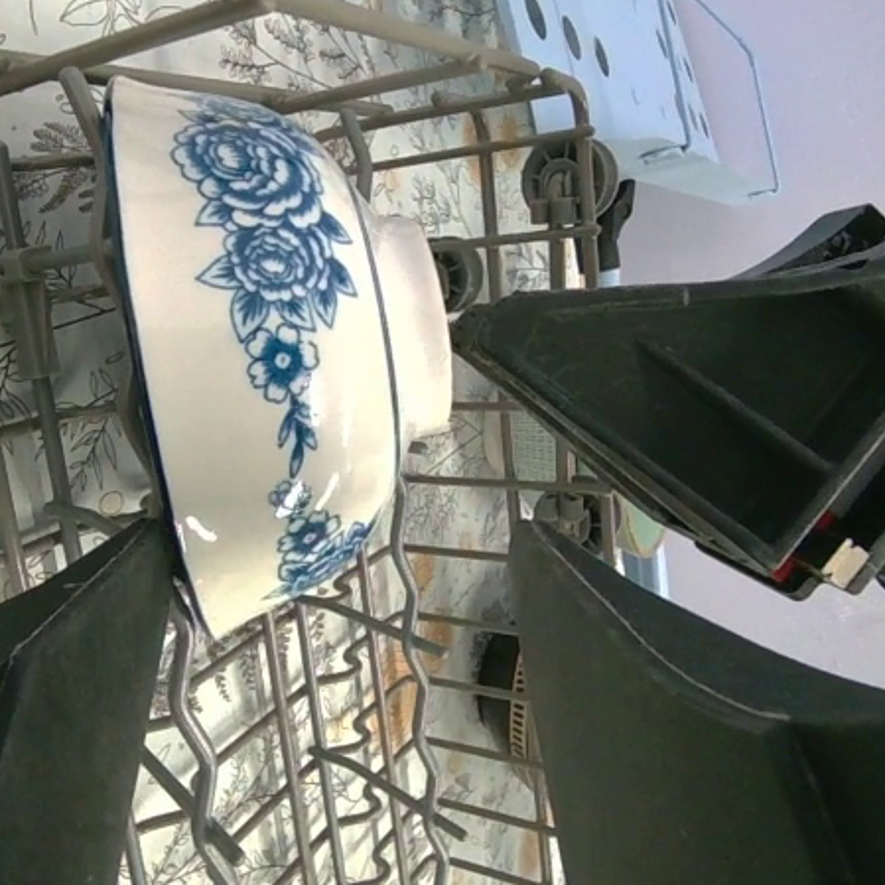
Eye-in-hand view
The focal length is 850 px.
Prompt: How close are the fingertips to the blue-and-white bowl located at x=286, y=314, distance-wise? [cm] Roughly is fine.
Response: 4

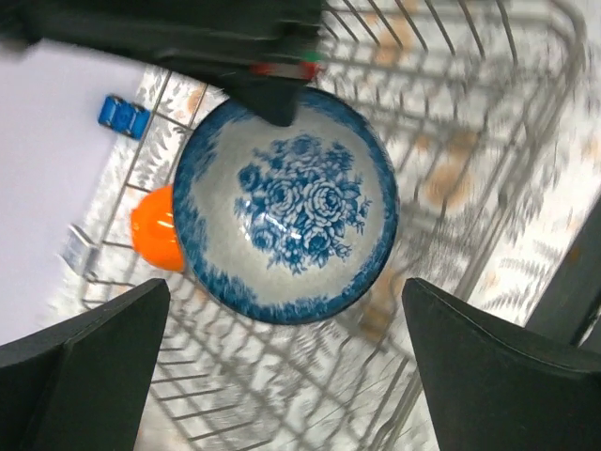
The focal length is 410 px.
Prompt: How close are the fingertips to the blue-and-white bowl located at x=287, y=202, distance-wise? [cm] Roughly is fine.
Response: 10

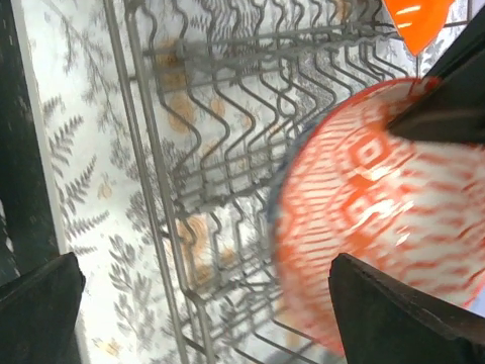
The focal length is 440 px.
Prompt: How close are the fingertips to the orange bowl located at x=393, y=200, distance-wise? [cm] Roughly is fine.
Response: 12

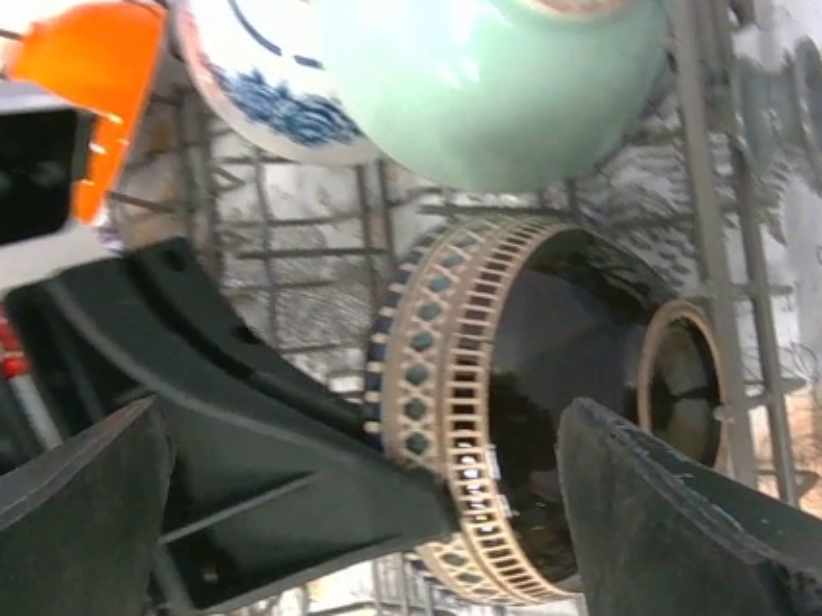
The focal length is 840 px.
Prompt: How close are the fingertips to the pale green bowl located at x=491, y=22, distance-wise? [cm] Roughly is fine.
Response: 12

